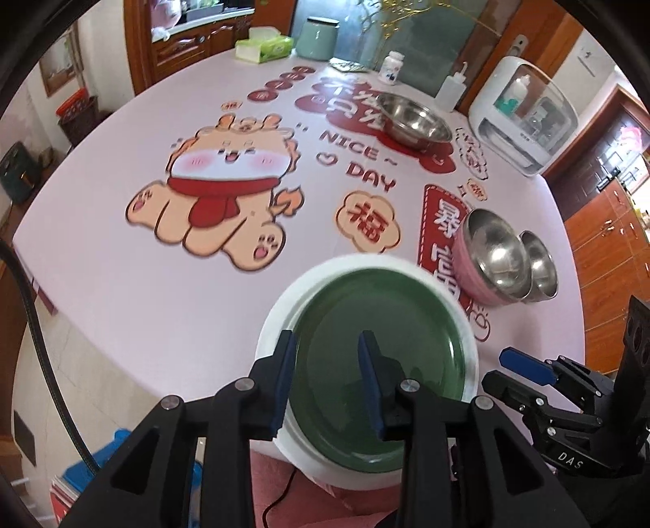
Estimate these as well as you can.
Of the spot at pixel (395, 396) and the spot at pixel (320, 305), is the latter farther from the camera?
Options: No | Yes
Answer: Yes
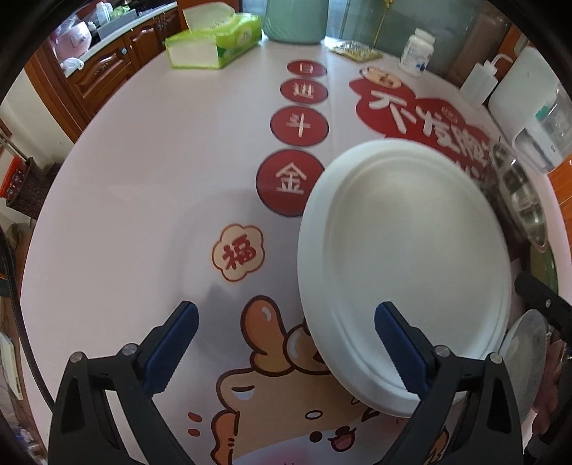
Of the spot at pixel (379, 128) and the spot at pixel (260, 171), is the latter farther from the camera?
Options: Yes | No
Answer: No
